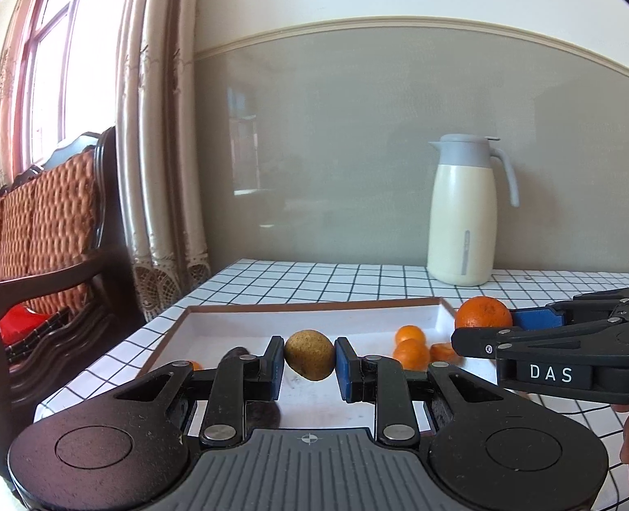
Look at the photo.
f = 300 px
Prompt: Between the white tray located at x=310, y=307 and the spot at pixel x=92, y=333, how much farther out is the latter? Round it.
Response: 23 cm

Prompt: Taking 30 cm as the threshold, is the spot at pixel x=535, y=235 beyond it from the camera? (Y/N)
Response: Y

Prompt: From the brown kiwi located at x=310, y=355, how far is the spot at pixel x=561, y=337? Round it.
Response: 11 cm

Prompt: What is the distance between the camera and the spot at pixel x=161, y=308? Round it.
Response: 67 cm

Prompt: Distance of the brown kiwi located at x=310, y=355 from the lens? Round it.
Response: 13 cm

